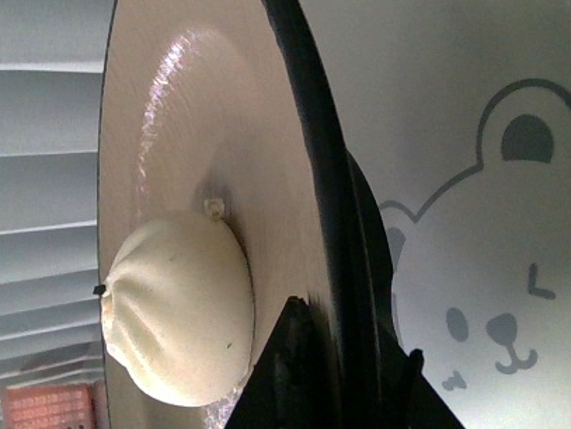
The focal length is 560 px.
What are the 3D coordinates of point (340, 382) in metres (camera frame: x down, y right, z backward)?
(0.021, 0.007, -0.073)

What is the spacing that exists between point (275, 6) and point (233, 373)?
4.21 inches

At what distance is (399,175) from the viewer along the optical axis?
18.9 cm

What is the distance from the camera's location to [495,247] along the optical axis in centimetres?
15.5

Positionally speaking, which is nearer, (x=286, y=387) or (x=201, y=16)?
(x=286, y=387)

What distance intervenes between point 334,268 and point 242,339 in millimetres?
89

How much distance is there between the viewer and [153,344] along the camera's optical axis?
149mm

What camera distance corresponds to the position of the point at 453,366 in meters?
0.174

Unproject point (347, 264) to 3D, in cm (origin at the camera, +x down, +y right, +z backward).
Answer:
(0.6, 0.8, -7.1)

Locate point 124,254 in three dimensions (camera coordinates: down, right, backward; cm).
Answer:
(1.2, -4.7, -16.3)

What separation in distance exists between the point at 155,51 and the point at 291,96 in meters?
0.128

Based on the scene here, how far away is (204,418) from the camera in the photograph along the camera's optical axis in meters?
0.193

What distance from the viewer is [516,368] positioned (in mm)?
152

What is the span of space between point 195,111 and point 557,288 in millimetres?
115

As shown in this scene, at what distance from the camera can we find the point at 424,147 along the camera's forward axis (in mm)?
177

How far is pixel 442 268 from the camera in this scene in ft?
0.573

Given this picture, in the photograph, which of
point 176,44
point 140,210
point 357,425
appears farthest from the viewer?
point 140,210

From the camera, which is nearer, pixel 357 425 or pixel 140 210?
pixel 357 425

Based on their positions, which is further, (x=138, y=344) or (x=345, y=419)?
(x=138, y=344)

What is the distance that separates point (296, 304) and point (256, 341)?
0.066 meters

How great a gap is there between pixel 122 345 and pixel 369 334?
0.101 metres

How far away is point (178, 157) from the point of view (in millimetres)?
200

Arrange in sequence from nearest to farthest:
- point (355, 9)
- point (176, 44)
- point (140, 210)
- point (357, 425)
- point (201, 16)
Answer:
1. point (357, 425)
2. point (201, 16)
3. point (176, 44)
4. point (355, 9)
5. point (140, 210)
